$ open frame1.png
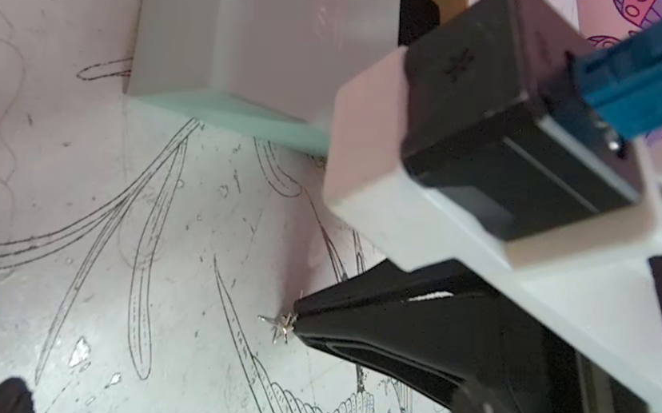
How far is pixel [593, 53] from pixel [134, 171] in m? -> 0.116
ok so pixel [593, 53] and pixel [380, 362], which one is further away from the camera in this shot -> pixel [380, 362]
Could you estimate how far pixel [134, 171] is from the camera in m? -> 0.150
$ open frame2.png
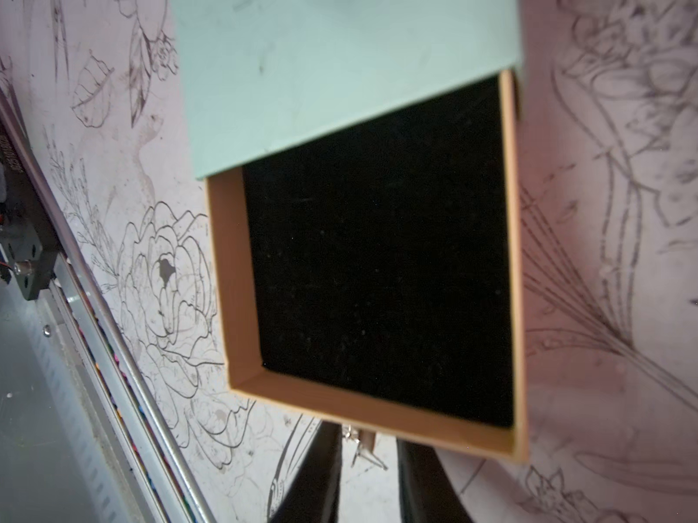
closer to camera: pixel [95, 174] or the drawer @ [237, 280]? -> drawer @ [237, 280]
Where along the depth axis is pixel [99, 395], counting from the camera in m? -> 0.234
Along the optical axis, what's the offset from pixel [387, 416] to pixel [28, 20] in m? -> 0.158
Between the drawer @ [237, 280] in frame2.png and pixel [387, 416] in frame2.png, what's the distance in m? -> 0.062
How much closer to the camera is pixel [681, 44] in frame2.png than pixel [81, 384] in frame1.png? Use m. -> 0.081
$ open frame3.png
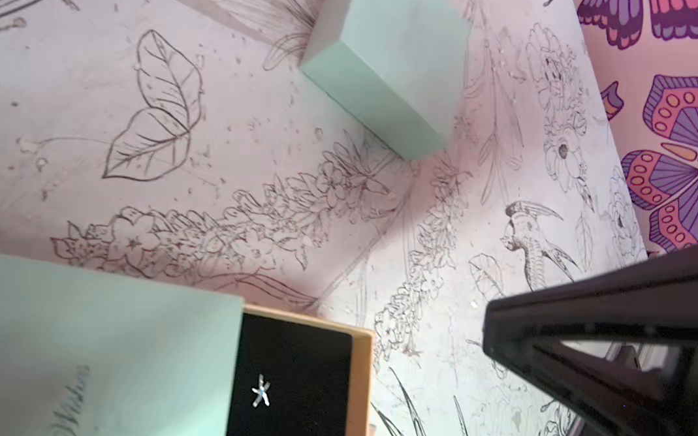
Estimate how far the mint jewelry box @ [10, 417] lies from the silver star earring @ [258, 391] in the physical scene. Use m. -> 0.081
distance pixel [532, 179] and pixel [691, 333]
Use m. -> 0.310
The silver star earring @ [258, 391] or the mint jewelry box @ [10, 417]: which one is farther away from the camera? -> silver star earring
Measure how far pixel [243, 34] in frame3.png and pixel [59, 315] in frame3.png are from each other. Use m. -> 0.153
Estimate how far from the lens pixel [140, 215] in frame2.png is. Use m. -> 0.182
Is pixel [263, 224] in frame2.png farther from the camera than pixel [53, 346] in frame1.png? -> No.
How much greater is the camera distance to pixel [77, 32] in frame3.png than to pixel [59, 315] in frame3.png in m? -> 0.049
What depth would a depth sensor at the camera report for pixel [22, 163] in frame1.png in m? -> 0.122
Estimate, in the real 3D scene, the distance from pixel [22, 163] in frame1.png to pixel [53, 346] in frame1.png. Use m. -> 0.044
